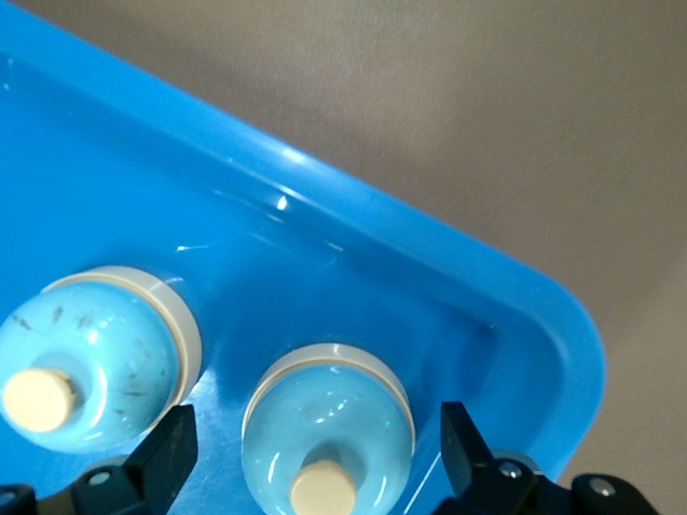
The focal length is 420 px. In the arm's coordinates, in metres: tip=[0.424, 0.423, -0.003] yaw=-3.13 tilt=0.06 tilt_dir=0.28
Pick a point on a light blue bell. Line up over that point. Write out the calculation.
Light blue bell: pixel (327, 435)
Spot straight below the gripper: (318, 410)
Gap right in the image ≈ 0.006 m
Gap up in the image ≈ 0.010 m (as if seen from straight overhead; perspective puts the point's pixel below the landing spot)
Image right, in the arm's axes = (cos(yaw), sin(yaw)) = (cos(-3.13), sin(-3.13)) = (-1.000, -0.012)
Image up, in the arm's axes = (-sin(yaw), cos(yaw)) = (0.012, -1.000)
Move = gap right · image right + gap up · image up = 0.006 · (-1.000, -0.012) + 0.010 · (0.012, -1.000) = (-0.006, -0.010) m
New position = tip + move = (0.424, 0.423) + (-0.006, -0.010) = (0.418, 0.413) m
Distance to move = √((-0.006)² + (-0.010)²) = 0.012 m
Lined up already (within 0.02 m)? 0.012 < 0.02, so yes
